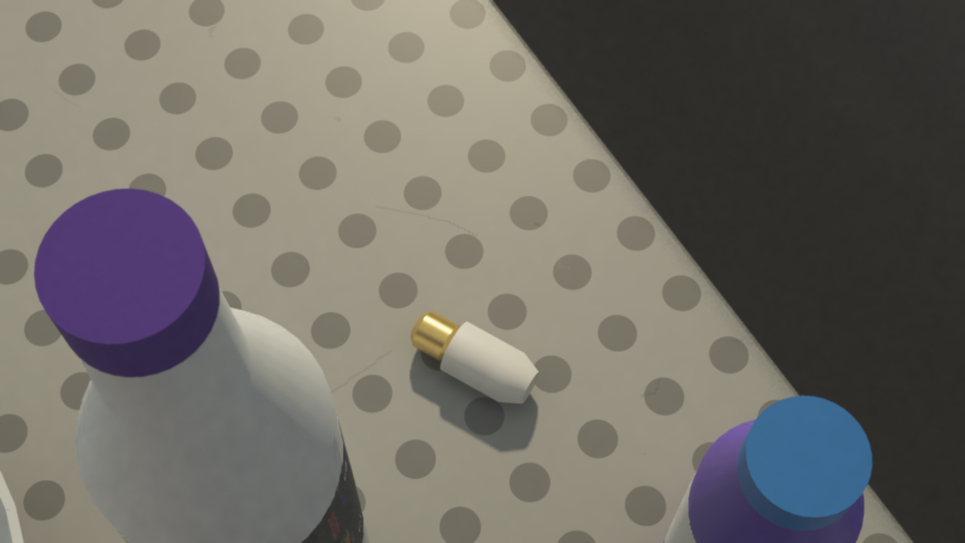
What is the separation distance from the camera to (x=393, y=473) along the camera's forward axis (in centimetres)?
49.2

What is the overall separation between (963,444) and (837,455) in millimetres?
332

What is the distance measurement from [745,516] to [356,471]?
156 millimetres

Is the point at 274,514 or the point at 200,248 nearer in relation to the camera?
the point at 200,248

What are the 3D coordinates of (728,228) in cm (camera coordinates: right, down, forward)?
(12.4, -2.2, 77.1)

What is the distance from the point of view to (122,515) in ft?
1.11

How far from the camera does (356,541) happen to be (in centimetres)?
42.8

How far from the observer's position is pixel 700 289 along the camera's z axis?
51.8cm

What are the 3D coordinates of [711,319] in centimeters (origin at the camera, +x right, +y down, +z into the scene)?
(7.7, 1.6, 51.4)

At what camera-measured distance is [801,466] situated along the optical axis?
362mm

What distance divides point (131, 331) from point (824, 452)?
176 mm

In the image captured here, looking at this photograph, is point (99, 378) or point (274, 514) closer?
point (99, 378)

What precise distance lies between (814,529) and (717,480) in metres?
0.03

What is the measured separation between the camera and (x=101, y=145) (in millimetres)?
539

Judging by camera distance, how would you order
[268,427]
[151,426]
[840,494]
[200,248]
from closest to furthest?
1. [200,248]
2. [151,426]
3. [268,427]
4. [840,494]

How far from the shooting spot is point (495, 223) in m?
0.53

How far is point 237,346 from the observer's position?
11.94 inches

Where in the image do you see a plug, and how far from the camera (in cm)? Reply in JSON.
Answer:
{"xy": [476, 357], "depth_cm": 48.9}
